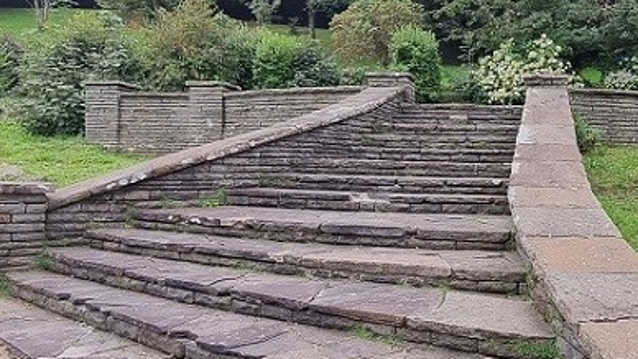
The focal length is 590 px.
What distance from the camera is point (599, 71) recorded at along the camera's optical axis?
1486 centimetres

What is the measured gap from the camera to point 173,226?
4497 millimetres

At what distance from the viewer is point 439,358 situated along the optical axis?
7.70ft

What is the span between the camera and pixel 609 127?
8.43 m

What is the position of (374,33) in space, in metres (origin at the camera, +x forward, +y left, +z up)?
(14.41, -1.38, 3.59)

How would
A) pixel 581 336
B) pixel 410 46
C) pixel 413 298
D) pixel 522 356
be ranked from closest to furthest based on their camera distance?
pixel 581 336
pixel 522 356
pixel 413 298
pixel 410 46

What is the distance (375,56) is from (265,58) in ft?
14.6

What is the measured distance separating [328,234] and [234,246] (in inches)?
23.7

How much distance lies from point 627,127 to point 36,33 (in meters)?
12.8

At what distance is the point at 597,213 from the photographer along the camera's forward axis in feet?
10.2

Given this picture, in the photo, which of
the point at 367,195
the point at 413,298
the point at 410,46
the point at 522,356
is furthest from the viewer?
the point at 410,46

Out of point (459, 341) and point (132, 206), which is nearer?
point (459, 341)

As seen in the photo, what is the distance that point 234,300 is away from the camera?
10.5 ft

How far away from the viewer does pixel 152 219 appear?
4595 mm

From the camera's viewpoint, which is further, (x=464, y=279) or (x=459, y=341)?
(x=464, y=279)

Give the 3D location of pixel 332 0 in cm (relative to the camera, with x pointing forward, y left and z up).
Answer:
(2274, -58, 692)

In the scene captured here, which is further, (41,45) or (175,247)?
(41,45)

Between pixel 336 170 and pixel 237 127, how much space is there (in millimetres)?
4511

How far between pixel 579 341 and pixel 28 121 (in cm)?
1154

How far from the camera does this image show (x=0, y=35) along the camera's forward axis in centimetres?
1844

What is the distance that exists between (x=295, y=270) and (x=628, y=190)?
3.64 m

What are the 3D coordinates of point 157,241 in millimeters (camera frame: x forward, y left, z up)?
(4145, 1074, -408)

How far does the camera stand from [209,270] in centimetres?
366
